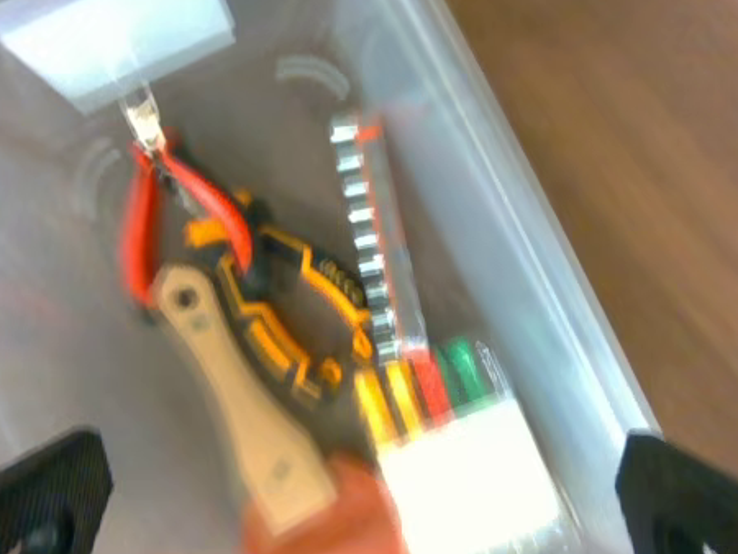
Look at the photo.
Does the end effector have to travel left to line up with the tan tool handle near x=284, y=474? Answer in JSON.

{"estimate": true}

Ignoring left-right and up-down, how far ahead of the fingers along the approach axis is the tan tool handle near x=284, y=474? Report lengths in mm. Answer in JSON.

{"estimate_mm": 104}

